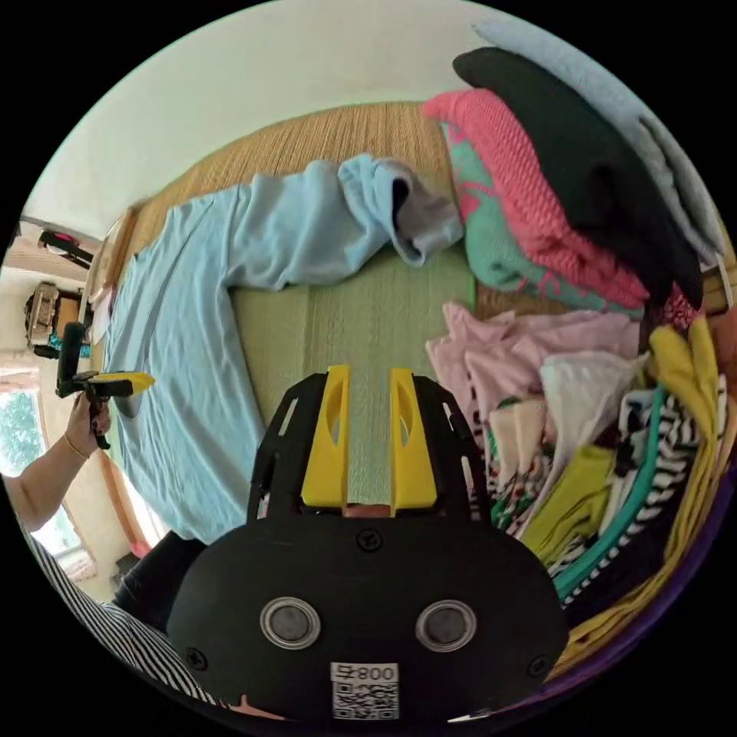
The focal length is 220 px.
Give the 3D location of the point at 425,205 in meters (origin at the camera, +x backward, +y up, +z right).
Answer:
(-0.204, 0.197, 0.063)

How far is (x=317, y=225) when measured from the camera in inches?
9.43

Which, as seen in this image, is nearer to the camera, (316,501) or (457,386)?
(316,501)

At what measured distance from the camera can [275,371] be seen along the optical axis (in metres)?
0.267

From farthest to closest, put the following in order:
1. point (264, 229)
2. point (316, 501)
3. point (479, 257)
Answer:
point (264, 229) > point (479, 257) > point (316, 501)

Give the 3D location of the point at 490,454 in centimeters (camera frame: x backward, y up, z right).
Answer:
(-19.0, -8.0, 11.9)

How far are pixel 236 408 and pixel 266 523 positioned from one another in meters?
0.280

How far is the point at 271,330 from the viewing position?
269 mm

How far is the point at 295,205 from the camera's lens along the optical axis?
252mm

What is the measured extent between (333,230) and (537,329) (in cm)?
27.5

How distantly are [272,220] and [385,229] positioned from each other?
188 millimetres

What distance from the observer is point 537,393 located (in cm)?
18.0

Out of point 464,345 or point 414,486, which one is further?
point 464,345

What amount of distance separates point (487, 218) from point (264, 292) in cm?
28.9

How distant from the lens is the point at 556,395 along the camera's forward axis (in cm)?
13.5

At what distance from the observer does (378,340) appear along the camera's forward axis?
0.805 ft

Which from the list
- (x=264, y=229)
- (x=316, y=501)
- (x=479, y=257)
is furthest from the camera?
(x=264, y=229)

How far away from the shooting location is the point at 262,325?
0.272 meters

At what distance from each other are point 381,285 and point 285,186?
25.2 cm

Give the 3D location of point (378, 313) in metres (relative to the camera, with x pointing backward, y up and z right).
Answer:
(-0.244, 0.070, 0.008)

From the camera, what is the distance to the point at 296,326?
0.261 meters

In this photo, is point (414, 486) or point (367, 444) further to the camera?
point (367, 444)

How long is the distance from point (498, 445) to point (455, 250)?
0.221 metres
